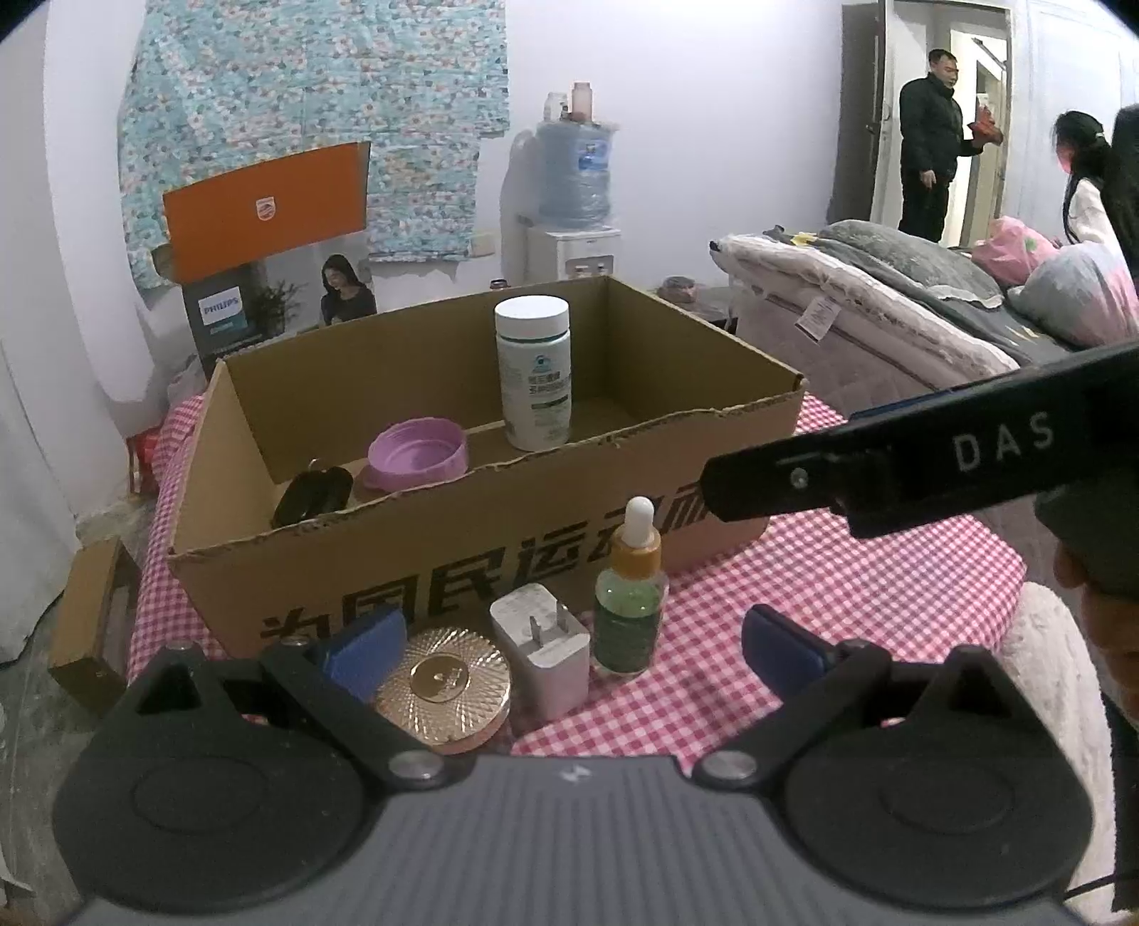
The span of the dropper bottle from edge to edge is 3.0 cm.
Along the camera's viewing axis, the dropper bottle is 21.7 cm out.
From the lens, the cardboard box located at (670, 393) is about 37.8 cm away.
